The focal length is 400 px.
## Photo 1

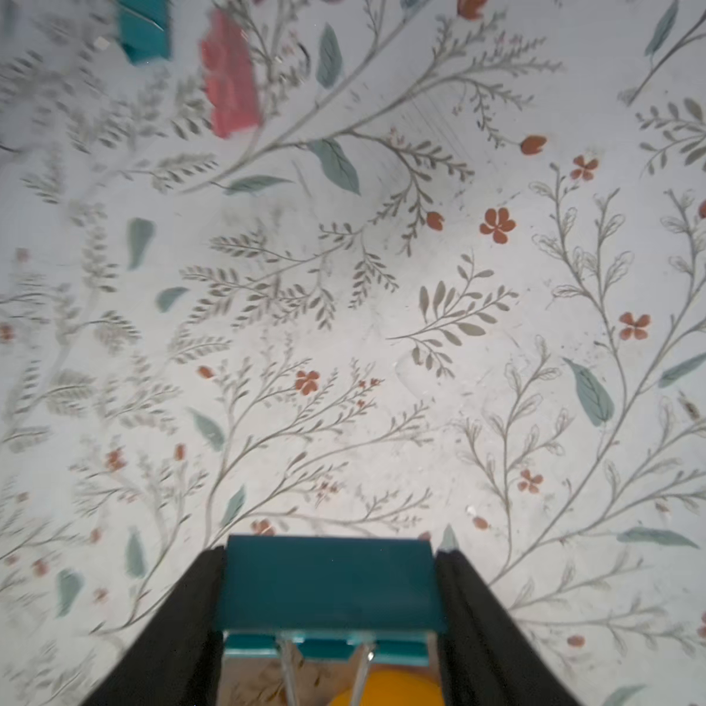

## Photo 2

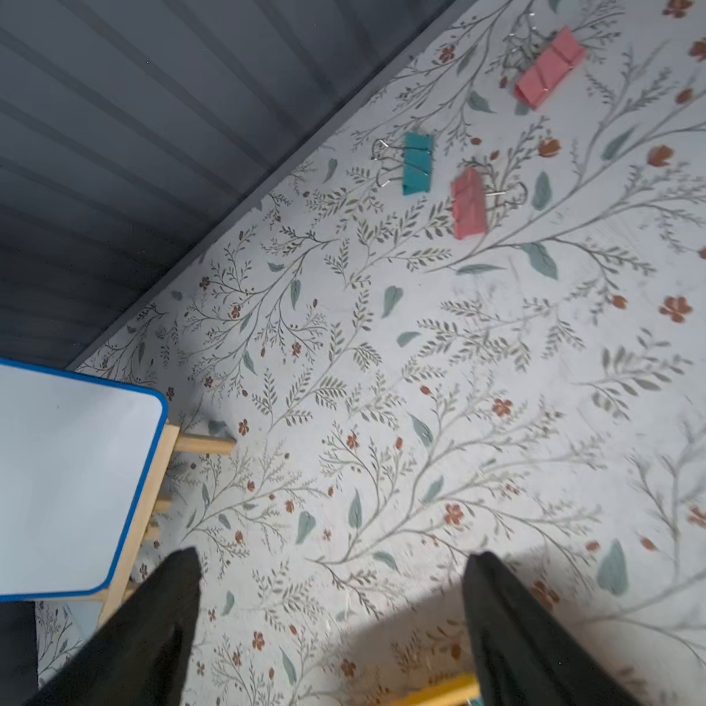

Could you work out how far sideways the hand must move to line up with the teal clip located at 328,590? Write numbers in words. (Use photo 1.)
Left two millimetres.
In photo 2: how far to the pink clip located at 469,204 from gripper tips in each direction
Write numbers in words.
Right one hundred thirteen millimetres / up thirty-seven millimetres / forward two hundred ninety-six millimetres.
